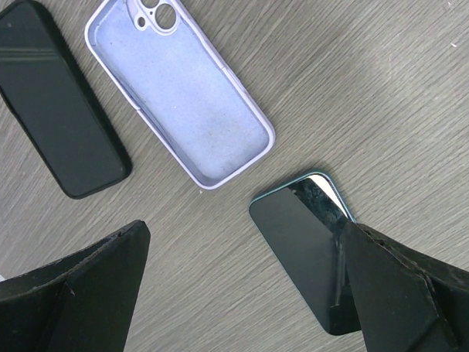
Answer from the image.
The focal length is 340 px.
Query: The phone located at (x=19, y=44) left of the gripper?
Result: Yes
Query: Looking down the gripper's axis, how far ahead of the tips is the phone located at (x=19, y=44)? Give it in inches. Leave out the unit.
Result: 6.6
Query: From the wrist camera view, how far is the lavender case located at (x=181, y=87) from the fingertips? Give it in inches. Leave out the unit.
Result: 5.7
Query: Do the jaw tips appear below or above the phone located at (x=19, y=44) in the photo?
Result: Below
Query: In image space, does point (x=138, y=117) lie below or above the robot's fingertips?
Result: Above
